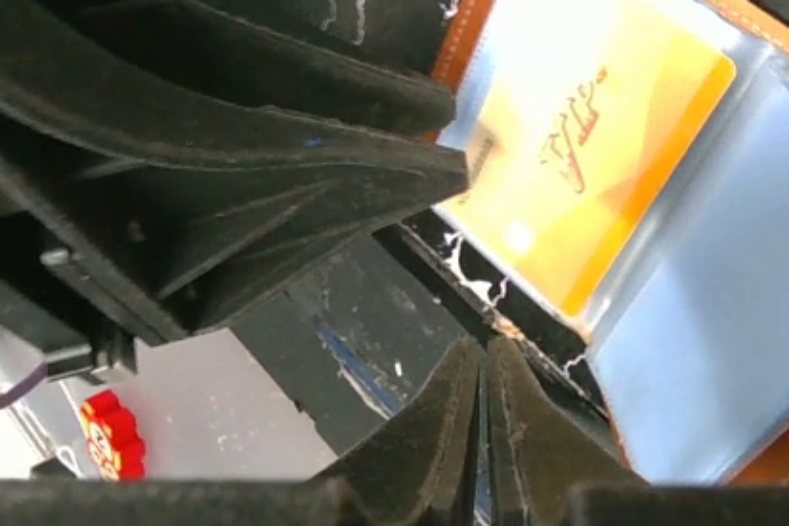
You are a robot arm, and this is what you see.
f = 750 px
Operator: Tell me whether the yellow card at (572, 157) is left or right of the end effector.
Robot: My answer: right.
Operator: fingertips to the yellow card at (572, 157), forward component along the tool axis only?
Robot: 63 millimeters or so.
